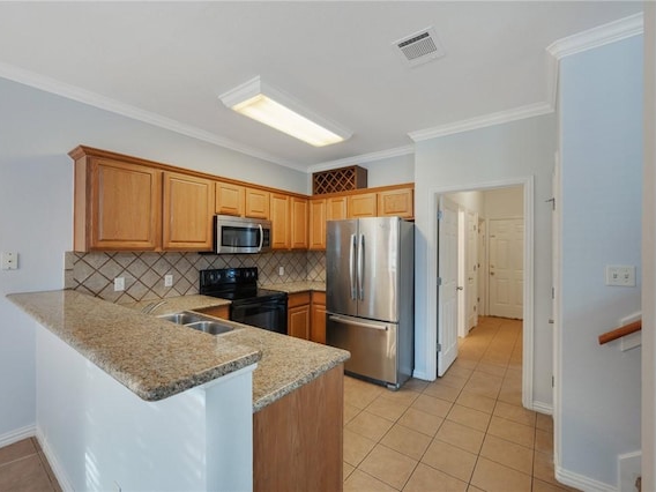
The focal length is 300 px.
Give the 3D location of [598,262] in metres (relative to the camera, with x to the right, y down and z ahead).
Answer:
(1.53, 0.09, 1.68)

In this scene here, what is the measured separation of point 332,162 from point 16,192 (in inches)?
129

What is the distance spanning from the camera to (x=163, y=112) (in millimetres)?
2714

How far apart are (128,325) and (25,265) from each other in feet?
5.70

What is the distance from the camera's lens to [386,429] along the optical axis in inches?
91.0

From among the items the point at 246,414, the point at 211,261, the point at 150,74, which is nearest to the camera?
the point at 246,414

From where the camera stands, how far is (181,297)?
2951 mm

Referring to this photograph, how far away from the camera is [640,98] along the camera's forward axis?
5.28 feet

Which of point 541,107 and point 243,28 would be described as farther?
point 541,107

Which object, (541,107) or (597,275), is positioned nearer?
(597,275)

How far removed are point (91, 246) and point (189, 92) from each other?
141 centimetres

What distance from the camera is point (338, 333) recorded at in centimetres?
333

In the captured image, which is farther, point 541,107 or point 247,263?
point 247,263

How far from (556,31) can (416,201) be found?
5.73ft

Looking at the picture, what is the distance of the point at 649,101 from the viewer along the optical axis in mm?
753

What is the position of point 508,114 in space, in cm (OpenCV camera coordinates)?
(163, -118, 267)

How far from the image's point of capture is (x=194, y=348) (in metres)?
0.86

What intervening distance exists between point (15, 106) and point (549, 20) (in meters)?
3.50

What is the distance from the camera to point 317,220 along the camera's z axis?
4073mm

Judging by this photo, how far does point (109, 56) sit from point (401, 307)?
3069 mm

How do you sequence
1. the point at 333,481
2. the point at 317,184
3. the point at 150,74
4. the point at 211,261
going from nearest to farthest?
the point at 333,481, the point at 150,74, the point at 211,261, the point at 317,184

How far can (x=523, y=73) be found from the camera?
2115 millimetres

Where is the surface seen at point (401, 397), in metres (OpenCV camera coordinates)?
(0.69, 1.44, 2.80)
